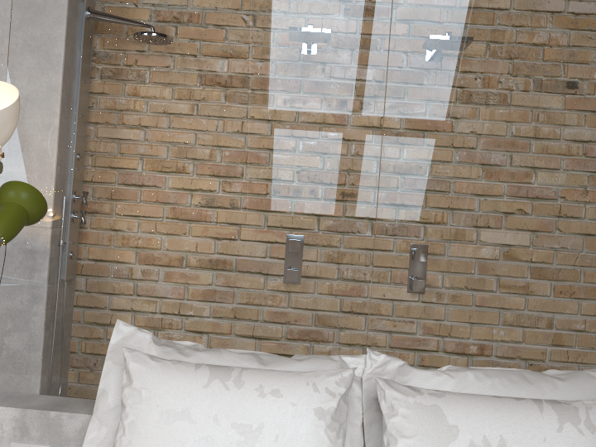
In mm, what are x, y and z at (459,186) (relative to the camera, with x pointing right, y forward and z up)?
(578, 2685, 133)

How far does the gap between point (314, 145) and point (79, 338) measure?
3.69ft

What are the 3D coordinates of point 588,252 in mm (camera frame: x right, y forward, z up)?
(1035, 2683, -102)

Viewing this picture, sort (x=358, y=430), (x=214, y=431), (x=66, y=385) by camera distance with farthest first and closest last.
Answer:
1. (x=66, y=385)
2. (x=358, y=430)
3. (x=214, y=431)

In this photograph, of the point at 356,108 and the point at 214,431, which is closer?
the point at 214,431

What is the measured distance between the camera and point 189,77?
8.83 feet

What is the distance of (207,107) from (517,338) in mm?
1401

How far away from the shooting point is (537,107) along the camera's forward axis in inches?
106

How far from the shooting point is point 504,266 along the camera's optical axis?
268 cm

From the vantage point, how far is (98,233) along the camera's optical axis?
2688 mm

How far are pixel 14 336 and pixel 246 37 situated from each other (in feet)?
4.61

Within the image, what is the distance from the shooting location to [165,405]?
6.91 ft

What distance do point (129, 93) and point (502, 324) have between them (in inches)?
62.8

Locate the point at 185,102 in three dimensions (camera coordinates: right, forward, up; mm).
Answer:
(-417, 2689, 447)

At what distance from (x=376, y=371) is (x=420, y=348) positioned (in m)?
0.29

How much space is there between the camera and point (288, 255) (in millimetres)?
2685

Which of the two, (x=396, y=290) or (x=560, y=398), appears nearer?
(x=560, y=398)

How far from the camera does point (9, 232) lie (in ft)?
7.88

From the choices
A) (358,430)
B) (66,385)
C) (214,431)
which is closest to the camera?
(214,431)

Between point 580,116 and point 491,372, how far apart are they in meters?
0.99

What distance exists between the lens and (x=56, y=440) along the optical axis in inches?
97.5

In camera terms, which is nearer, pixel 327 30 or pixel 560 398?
pixel 560 398

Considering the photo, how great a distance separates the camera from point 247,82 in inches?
106
